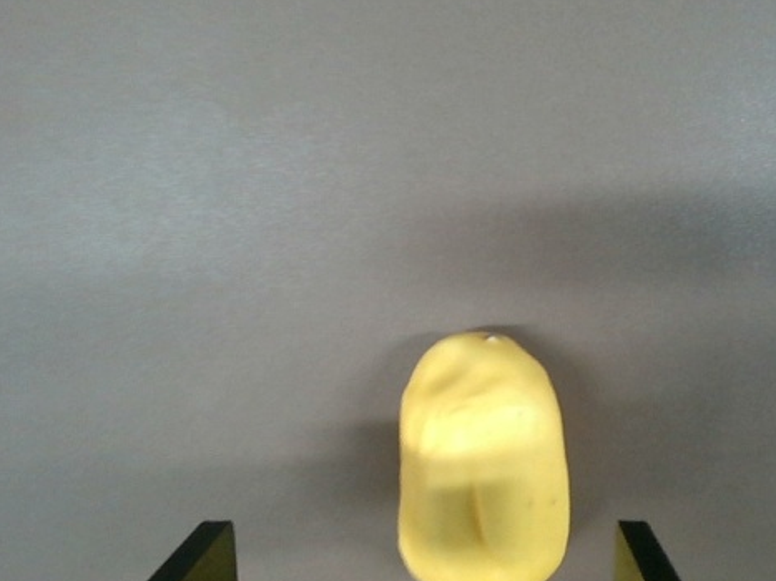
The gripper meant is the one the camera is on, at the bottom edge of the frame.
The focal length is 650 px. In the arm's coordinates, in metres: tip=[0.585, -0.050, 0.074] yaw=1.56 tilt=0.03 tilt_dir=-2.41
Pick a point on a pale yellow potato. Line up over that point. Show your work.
Pale yellow potato: pixel (482, 445)
Spot straight below the gripper: (435, 519)
Offset right in the picture ≈ 0.015 m
Offset up in the picture ≈ 0.024 m
Picture right, in the arm's axes = (cos(yaw), sin(yaw)) = (cos(1.56), sin(1.56)) = (0.011, 1.000)
Picture up, in the arm's axes = (-sin(yaw), cos(yaw)) = (-1.000, 0.011)
Move = offset right · picture right + offset up · picture up = 0.015 · (0.011, 1.000) + 0.024 · (-1.000, 0.011) = (-0.024, 0.015) m
Goal = tip + move = (0.585, -0.050) + (-0.024, 0.015) = (0.561, -0.035) m
Length of the move = √((-0.024)² + 0.015²) = 0.028 m
Lined up to begin with (within 0.02 m)? 0.028 ≥ 0.02, so no
